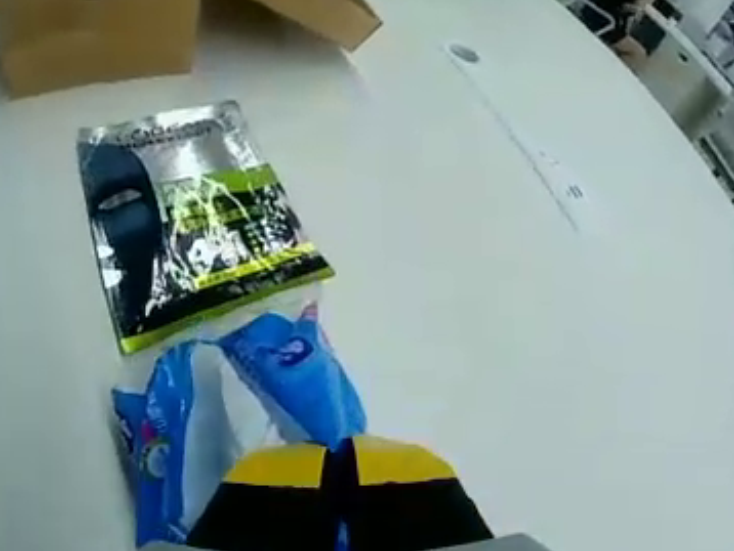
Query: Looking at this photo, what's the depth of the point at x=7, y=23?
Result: approx. 172 millimetres
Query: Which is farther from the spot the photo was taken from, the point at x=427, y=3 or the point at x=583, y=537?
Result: the point at x=427, y=3
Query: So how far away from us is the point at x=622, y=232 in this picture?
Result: approx. 382 millimetres
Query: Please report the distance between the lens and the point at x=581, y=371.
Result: approx. 275 millimetres
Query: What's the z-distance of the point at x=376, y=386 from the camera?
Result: approx. 222 millimetres
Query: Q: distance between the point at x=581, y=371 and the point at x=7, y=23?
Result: approx. 462 millimetres
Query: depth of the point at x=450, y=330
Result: approx. 255 millimetres
